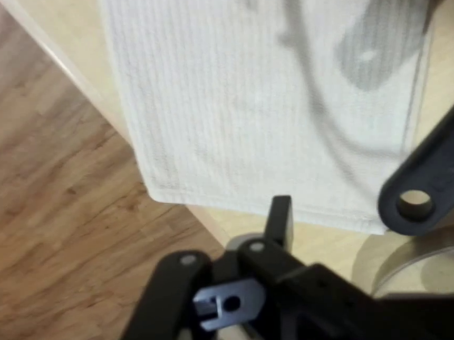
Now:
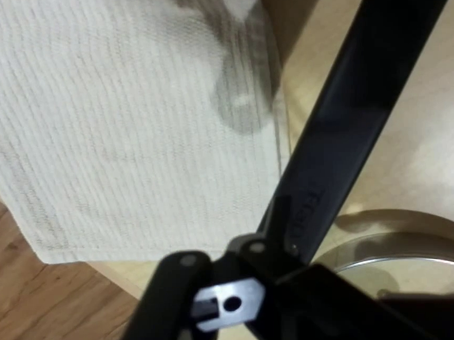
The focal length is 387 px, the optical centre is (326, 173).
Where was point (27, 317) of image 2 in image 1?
[74, 259]
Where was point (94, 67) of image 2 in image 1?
[247, 14]
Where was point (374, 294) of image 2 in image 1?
out of view
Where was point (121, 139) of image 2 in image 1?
[254, 89]
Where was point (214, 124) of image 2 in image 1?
[350, 86]
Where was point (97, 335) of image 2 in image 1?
[134, 286]
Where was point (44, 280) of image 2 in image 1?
[94, 227]
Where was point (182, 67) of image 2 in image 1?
[334, 24]
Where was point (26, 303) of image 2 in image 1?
[75, 246]
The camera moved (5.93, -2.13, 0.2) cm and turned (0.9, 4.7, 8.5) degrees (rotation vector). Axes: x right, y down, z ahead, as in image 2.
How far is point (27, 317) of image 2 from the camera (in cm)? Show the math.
Same point in image 1: (74, 259)
Lens distortion: small
With the camera's turn undone = (74, 259) rotated by (-0.9, -4.7, -8.5) degrees = (42, 312)
Parallax in x = 42 - 27 = 15 px
Pixels from centre = 42 - 326 = -284 px
Depth = (focal length * move right - pixels from centre * move ahead) / parallax = (387 * 5.93 - (-284) * 0.2) / 15 = (2294.91 - (-56.8)) / 15 = 2351.71 / 15 = 156.8 cm
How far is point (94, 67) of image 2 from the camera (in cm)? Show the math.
Same point in image 1: (247, 14)
Lens distortion: small
With the camera's turn undone = (247, 14) rotated by (-0.9, -4.7, -8.5) degrees = (191, 33)
Parallax in x = 191 - 94 = 97 px
Pixels from centre = 191 - 326 = -135 px
Depth = (focal length * move right - pixels from centre * move ahead) / parallax = (387 * 5.93 - (-135) * 0.2) / 97 = (2294.91 - (-27)) / 97 = 2321.91 / 97 = 23.9 cm
